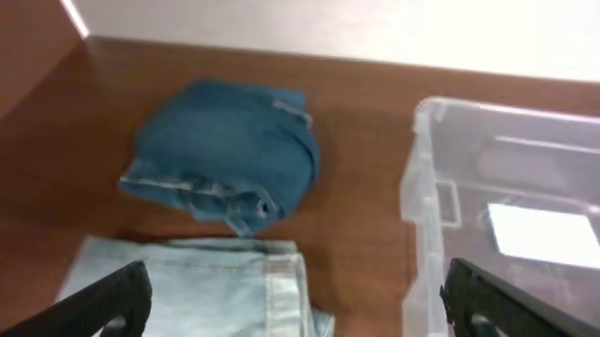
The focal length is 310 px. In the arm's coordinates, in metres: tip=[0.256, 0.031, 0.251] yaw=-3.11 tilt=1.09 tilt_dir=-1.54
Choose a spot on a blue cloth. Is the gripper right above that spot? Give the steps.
Blue cloth: pixel (223, 165)
Spot straight below the gripper: below the image
Error right in the image ~ -0.091 m
Error up in the image ~ 0.185 m
Image right, in the arm's axes = (cos(yaw), sin(yaw)) = (cos(-3.11), sin(-3.11)) = (-1.000, -0.032)
Image up, in the arm's axes = (-sin(yaw), cos(yaw)) = (0.032, -1.000)
Move = error right * image right + error up * image up = -0.091 * (-1.000, -0.032) + 0.185 * (0.032, -1.000) = (0.097, -0.182) m
New position = tip + move = (0.256, 0.031) + (0.097, -0.182) = (0.353, -0.151) m
Length of the move = sqrt(0.097**2 + (-0.182)**2) = 0.206 m
Lined up (within 0.02 m)? 0.206 >= 0.02, so no
